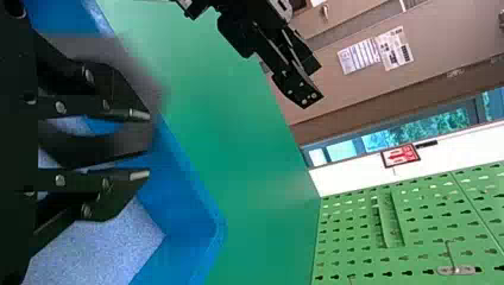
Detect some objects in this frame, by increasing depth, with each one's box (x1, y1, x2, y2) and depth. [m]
1. blue plastic bin: [25, 0, 226, 285]; 0.336 m
2. green pegboard: [313, 163, 504, 285]; 0.815 m
3. red sign: [382, 144, 420, 167]; 1.351 m

